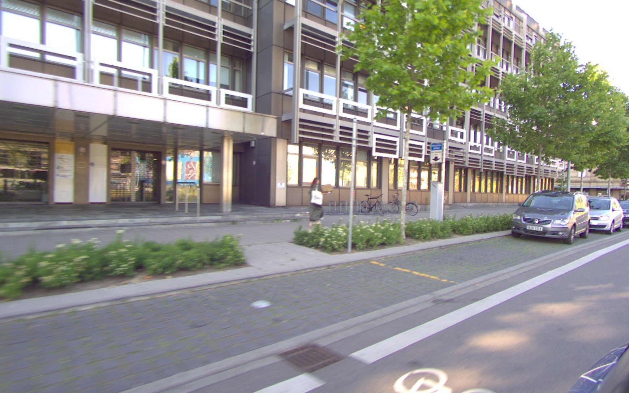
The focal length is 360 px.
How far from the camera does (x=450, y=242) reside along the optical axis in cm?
1004

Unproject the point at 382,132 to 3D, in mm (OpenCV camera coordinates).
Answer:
(3853, -3566, 20699)

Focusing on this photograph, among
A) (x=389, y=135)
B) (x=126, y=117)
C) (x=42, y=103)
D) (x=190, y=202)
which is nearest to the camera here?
(x=42, y=103)

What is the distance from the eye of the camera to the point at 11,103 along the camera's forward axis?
8.06 metres

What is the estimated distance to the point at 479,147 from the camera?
33658 millimetres

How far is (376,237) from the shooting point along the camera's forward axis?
9211 millimetres

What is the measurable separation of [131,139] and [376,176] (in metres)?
13.0

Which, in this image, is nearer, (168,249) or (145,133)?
(168,249)

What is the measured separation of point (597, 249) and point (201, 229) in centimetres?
1109

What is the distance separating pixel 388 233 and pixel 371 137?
10.2 meters

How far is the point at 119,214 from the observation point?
33.3ft

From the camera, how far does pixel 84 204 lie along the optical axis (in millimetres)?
13121

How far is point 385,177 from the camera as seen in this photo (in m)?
21.2

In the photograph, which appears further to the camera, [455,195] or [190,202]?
[455,195]

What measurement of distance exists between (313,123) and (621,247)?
1146cm

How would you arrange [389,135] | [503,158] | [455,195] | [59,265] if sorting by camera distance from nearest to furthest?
[59,265], [389,135], [455,195], [503,158]

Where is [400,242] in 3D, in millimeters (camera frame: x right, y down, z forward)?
(2315, 1191, 9783)

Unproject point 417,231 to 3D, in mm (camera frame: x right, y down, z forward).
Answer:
(3020, 999, 10638)

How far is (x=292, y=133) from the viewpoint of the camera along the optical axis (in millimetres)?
15542

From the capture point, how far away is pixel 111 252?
17.3ft

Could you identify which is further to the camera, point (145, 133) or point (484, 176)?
point (484, 176)

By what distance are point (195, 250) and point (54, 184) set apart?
421 inches

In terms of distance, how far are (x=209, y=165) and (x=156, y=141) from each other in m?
2.86
